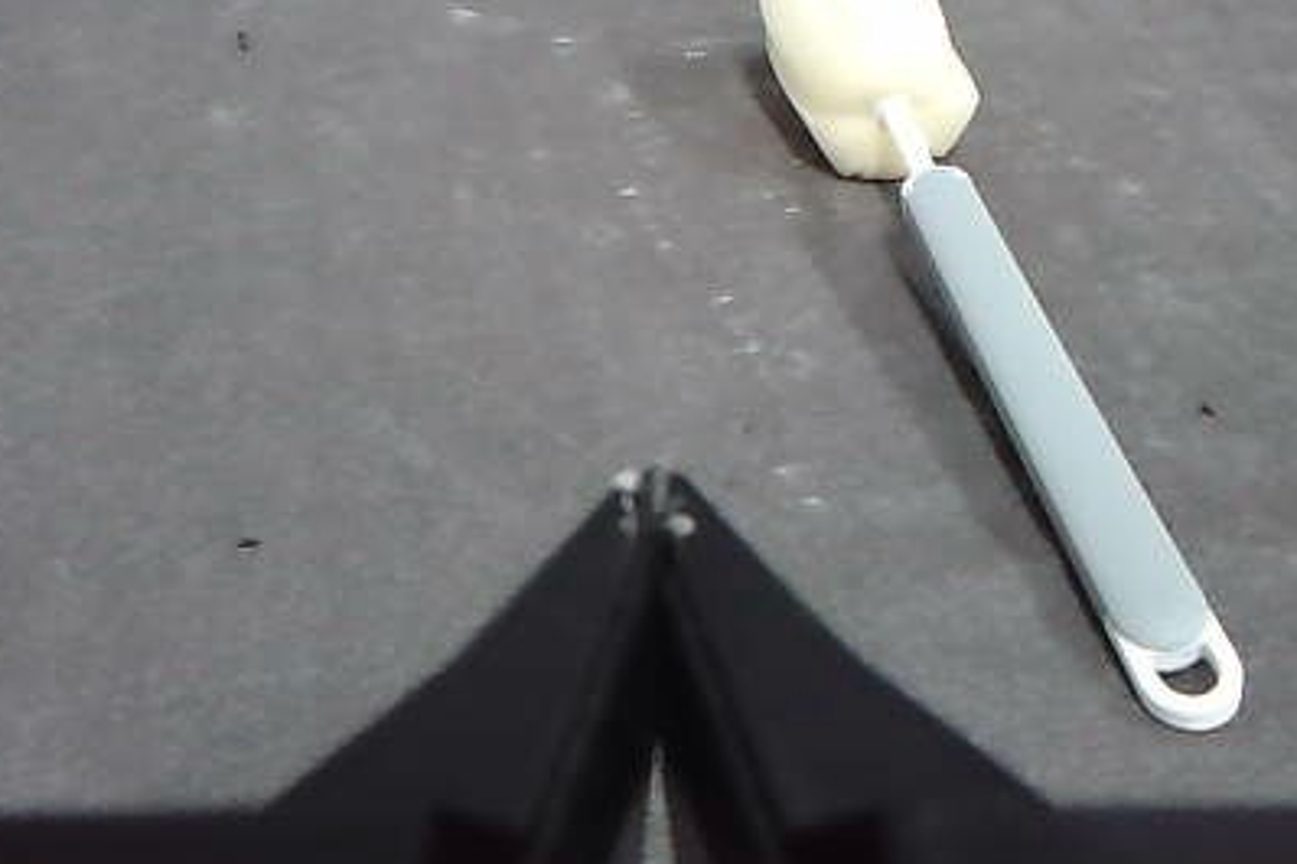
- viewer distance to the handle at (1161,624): 0.28 m
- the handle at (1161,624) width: 0.02 m
